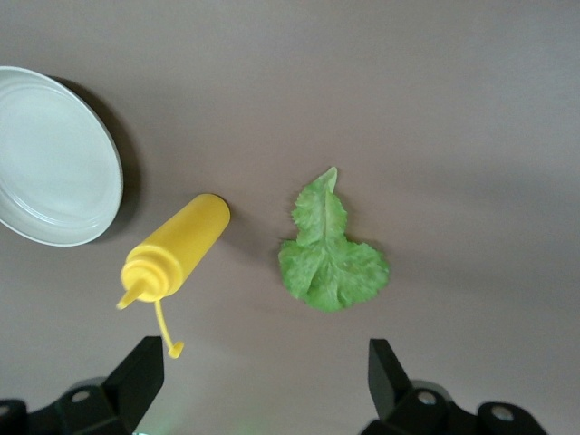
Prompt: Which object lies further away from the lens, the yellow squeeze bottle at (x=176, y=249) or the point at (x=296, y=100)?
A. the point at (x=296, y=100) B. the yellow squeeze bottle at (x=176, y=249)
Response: A. the point at (x=296, y=100)

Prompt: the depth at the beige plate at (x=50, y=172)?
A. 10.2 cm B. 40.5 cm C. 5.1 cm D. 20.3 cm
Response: B. 40.5 cm

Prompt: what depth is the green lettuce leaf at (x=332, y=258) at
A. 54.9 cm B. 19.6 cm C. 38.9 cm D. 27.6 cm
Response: C. 38.9 cm

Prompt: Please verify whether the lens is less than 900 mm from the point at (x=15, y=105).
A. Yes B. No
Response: A. Yes

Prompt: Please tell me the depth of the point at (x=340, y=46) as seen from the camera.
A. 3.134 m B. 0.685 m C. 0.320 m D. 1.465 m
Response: C. 0.320 m

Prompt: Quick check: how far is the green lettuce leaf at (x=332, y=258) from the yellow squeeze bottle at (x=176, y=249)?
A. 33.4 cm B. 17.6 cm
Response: B. 17.6 cm

